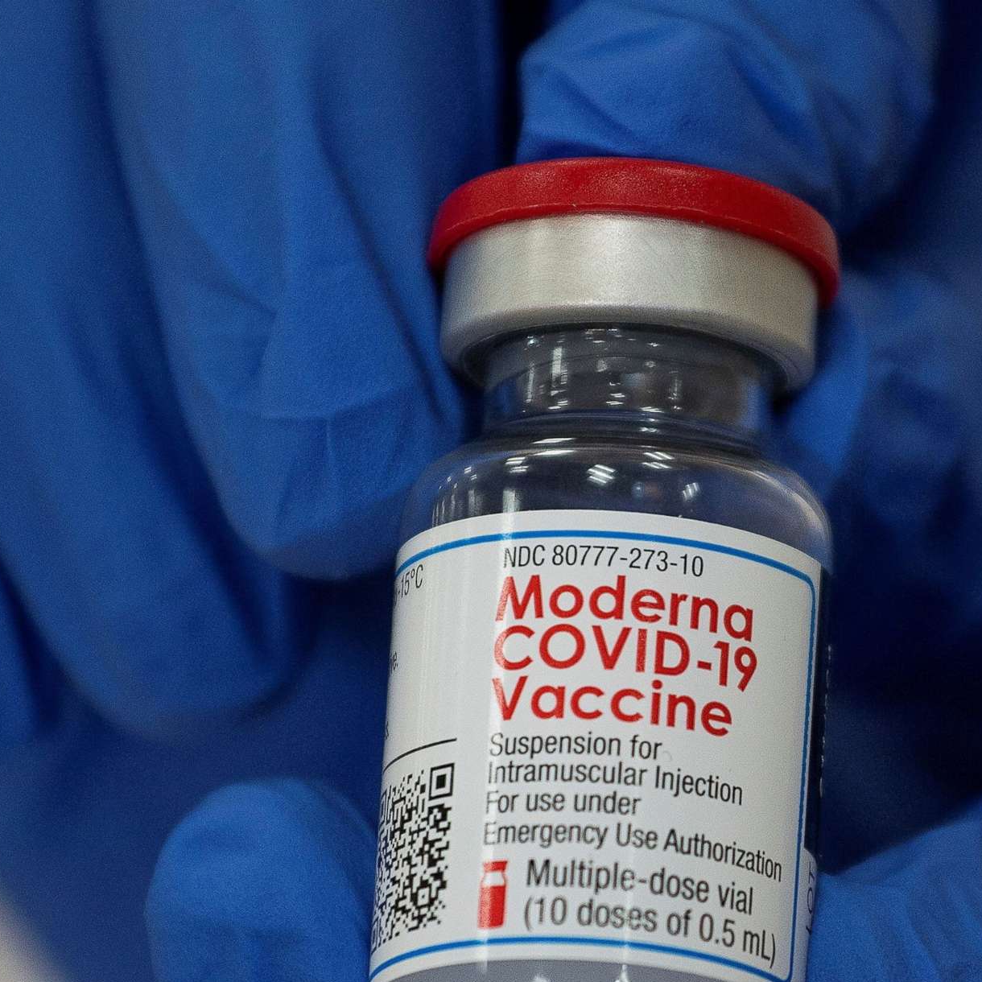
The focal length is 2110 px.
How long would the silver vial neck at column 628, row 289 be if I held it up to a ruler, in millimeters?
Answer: 21 millimeters
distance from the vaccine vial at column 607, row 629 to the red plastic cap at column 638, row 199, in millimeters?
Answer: 26 millimeters
